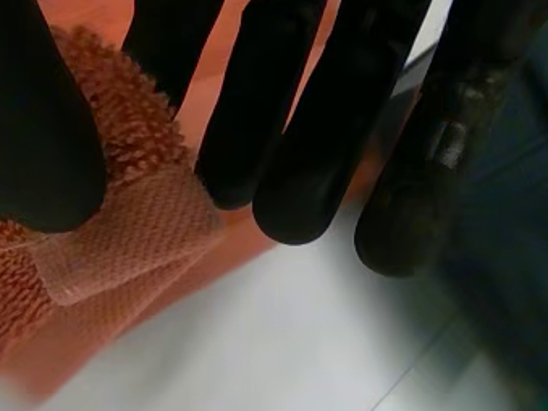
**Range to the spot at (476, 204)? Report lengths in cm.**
Approximately 23.9 centimetres.

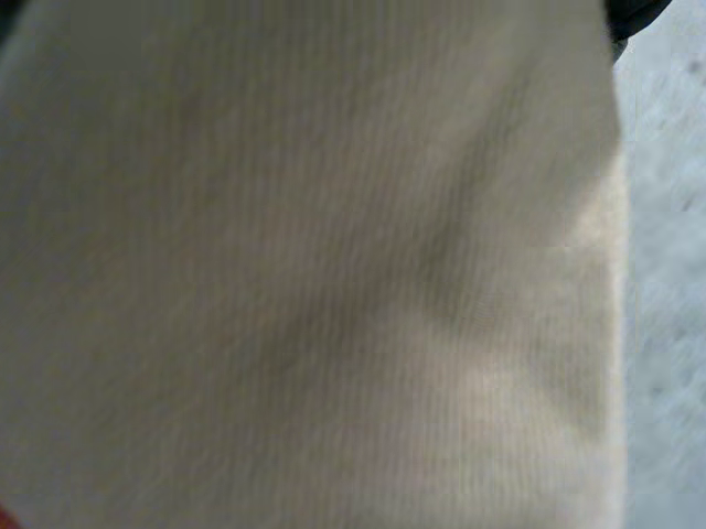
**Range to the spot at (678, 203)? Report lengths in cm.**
Approximately 51.7 centimetres.

